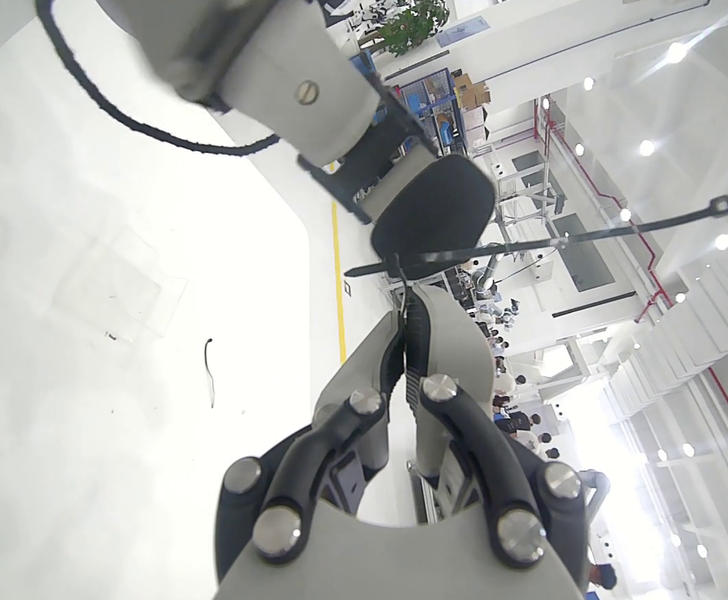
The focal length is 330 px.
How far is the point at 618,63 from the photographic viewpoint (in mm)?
4746

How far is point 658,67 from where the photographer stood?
167.78 inches

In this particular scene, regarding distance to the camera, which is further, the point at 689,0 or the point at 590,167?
the point at 590,167

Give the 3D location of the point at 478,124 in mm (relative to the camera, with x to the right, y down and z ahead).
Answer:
(2002, -2996, 5469)

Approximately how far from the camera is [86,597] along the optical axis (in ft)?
0.86

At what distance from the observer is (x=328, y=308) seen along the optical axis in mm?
2602

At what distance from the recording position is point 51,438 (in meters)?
0.28

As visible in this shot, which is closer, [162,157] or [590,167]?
[162,157]

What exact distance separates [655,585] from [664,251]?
541.1cm

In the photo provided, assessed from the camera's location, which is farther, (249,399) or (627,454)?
(627,454)

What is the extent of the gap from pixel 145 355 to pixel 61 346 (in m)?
0.09

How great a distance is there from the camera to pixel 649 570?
180.11 inches

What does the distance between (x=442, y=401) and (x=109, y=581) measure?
15.30 inches

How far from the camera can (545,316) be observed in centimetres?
565.5

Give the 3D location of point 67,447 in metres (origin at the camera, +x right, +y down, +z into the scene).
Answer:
(-0.262, 0.129, 0.293)

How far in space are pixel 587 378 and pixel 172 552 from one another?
6941 millimetres

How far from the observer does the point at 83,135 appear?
1.291 feet
